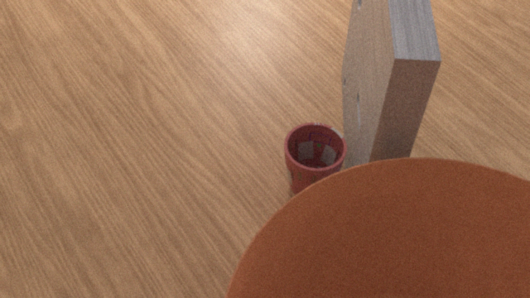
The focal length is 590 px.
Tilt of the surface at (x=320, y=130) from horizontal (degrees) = 85
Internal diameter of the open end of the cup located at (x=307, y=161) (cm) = 4.7
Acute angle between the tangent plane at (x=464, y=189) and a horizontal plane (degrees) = 86
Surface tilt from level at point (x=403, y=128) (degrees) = 90
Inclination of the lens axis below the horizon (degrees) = 51
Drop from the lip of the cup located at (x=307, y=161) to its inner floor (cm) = 4.8
